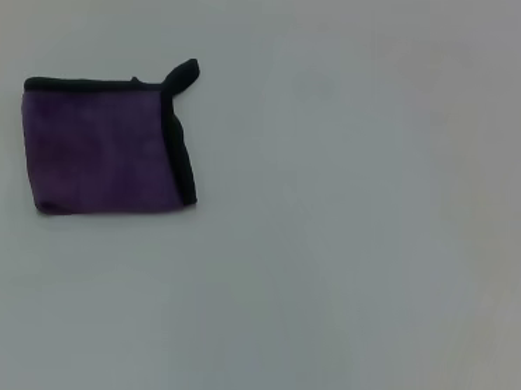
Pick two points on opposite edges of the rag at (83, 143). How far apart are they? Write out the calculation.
Physical span ≈ 11.0 cm
Edge pixels: (26, 148), (182, 135)
Span in pixels = sqrt((182 - 26)^2 + (148 - 135)^2) = 157 px
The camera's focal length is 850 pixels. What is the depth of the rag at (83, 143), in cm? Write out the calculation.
Distance = focal length * physical span / span in pixels = 850 * 11.0 / 157 = 59.6 cm
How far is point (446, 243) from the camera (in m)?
0.57
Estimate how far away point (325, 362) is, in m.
0.52
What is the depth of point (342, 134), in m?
0.62
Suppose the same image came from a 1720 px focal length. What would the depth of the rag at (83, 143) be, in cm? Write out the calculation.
Distance = focal length * physical span / span in pixels = 1720 * 11.0 / 157 = 120.5 cm
